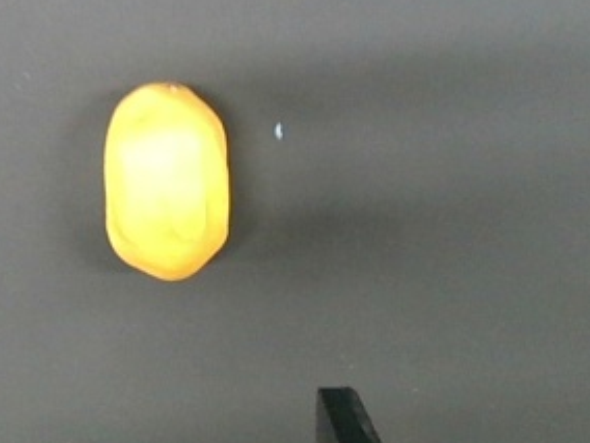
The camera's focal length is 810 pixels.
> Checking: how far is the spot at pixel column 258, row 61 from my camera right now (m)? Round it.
0.39
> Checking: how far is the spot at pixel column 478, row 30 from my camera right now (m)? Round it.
0.40
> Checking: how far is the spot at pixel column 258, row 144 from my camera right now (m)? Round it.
0.40
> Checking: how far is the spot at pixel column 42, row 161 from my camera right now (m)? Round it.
0.39
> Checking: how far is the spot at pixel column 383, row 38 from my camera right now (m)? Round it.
0.39
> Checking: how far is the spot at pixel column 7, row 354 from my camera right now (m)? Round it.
0.42
